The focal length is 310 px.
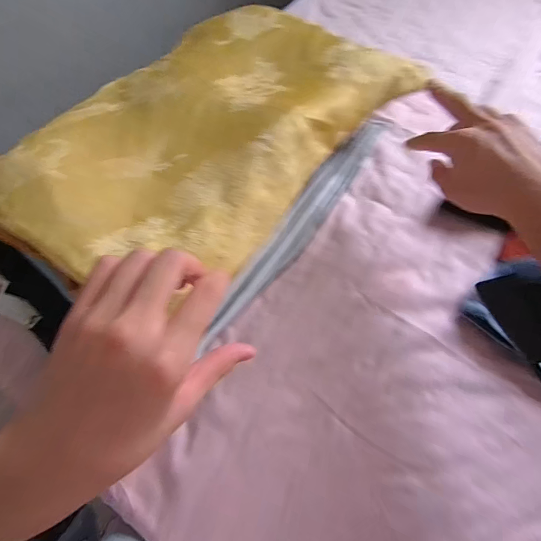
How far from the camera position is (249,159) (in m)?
0.30

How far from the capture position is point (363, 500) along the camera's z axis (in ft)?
0.98

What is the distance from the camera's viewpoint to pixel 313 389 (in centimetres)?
33.0

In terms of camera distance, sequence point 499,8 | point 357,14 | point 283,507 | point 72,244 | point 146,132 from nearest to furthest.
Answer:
point 72,244
point 283,507
point 146,132
point 357,14
point 499,8

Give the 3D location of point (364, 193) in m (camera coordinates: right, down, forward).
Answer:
(0.129, -0.109, 0.441)

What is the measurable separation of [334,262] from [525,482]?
0.27 metres

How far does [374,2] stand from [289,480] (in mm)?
871

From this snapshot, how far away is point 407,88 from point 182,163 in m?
0.31

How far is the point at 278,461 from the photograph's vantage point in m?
0.30

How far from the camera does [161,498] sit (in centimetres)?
27.7

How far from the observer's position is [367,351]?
1.141ft

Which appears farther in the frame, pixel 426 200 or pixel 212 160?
pixel 426 200

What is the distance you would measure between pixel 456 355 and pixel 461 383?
0.092 feet

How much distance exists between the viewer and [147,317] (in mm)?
159

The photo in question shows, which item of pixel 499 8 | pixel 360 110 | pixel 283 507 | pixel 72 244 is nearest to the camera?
pixel 72 244

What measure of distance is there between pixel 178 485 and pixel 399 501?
0.20 meters

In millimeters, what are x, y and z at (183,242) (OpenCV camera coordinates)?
(-74, -25, 260)

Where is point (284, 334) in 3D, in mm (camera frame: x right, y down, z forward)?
(14, 68, 344)

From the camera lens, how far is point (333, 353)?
34.5 centimetres

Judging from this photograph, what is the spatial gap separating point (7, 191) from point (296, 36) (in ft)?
1.32

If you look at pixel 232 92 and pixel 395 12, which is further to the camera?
pixel 395 12

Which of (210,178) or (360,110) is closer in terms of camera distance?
(210,178)

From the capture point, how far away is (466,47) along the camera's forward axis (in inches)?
24.85
